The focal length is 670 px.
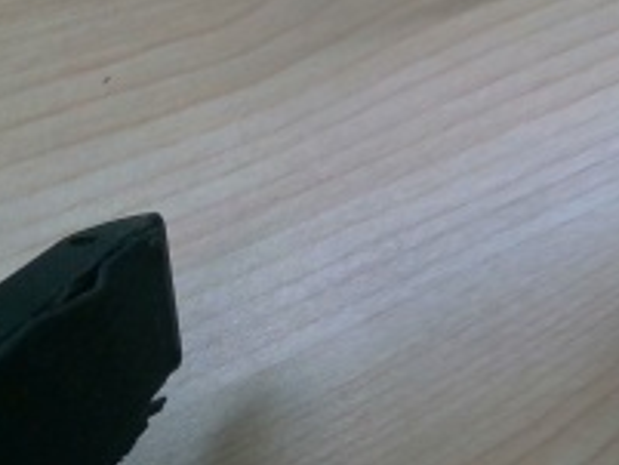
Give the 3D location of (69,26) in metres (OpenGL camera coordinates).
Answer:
(-0.052, 0.046, -0.158)

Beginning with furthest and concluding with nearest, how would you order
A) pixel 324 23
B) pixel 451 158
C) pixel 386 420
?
pixel 324 23 > pixel 451 158 > pixel 386 420

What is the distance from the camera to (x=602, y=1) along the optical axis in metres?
0.14

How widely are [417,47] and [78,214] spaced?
76mm

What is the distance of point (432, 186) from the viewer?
127mm

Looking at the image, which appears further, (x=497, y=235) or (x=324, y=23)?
(x=324, y=23)

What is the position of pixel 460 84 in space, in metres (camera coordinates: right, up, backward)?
(0.032, 0.031, -0.138)

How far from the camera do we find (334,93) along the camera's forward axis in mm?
141

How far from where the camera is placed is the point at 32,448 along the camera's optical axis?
0.222ft

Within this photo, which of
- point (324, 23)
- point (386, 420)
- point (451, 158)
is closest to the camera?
point (386, 420)

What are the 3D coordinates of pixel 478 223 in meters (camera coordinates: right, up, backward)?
(0.032, 0.002, -0.123)

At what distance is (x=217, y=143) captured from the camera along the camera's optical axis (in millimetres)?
138

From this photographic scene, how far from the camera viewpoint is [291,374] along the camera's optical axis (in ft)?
0.38

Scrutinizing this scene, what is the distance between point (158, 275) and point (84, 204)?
0.06 meters

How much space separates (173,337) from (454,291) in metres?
0.05

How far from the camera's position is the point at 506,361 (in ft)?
0.36

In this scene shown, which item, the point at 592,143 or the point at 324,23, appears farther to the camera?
the point at 324,23

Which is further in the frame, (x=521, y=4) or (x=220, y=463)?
(x=521, y=4)

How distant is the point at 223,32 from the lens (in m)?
0.15

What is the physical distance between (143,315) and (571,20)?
114 mm

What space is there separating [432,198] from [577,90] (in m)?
0.04

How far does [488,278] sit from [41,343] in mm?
75

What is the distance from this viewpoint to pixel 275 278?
123 millimetres
